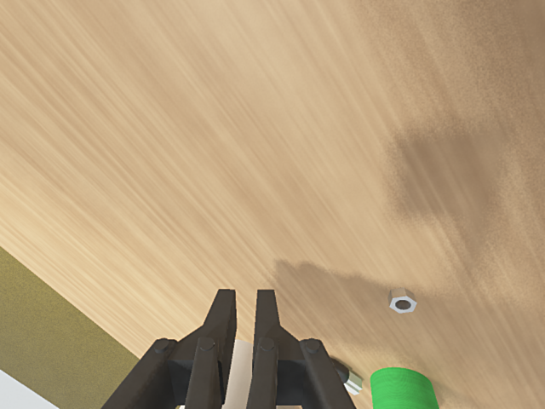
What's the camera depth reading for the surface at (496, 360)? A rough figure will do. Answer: Maybe 150 millimetres.
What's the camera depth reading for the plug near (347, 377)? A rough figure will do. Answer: Maybe 179 millimetres.
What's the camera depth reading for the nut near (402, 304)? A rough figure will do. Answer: Maybe 143 millimetres.
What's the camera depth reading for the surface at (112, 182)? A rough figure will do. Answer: Maybe 155 millimetres.
